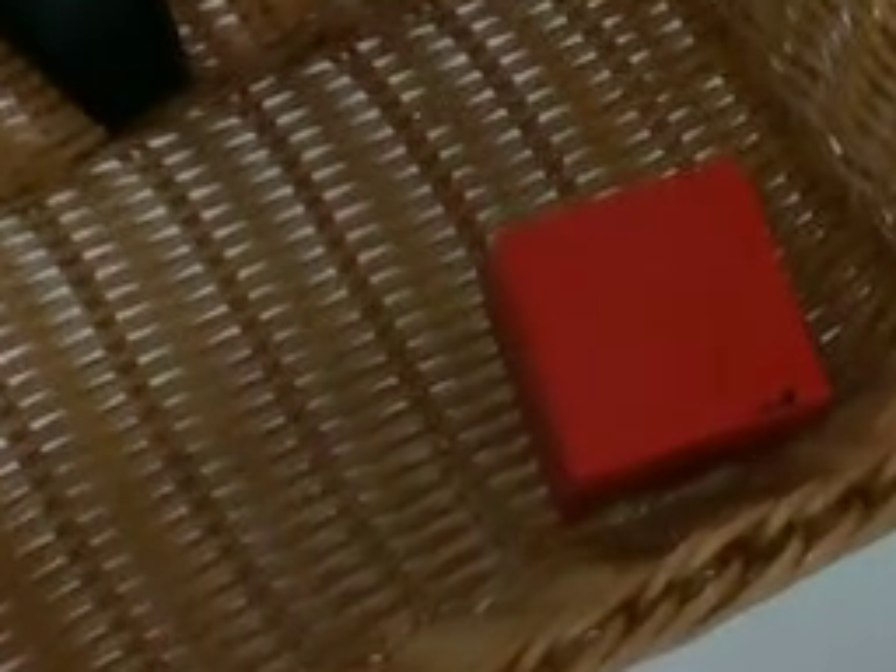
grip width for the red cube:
6.0 cm
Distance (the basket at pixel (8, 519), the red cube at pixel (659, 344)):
15.6 cm
